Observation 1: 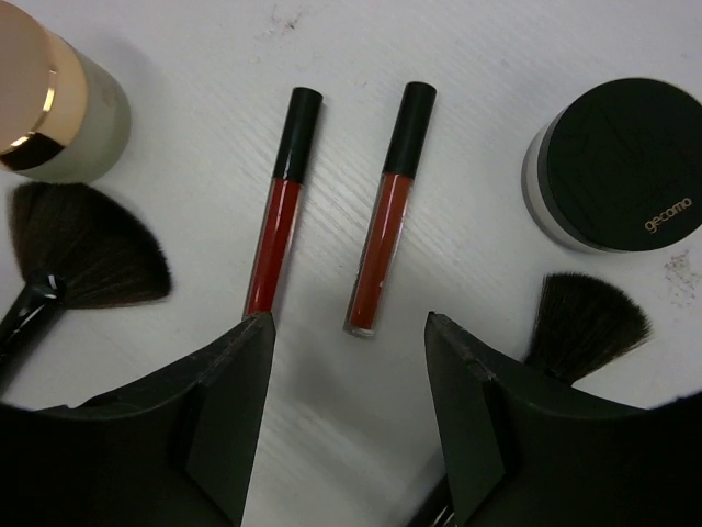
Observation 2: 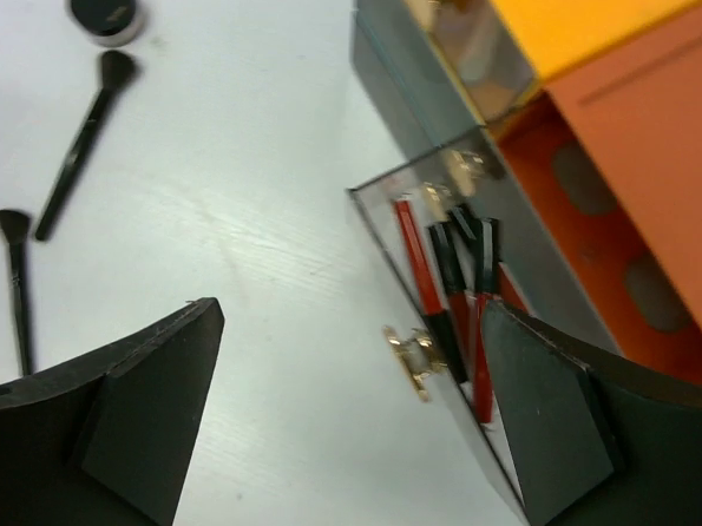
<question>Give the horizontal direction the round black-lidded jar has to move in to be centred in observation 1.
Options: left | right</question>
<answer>left</answer>
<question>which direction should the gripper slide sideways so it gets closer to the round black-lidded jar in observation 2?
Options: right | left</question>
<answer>left</answer>
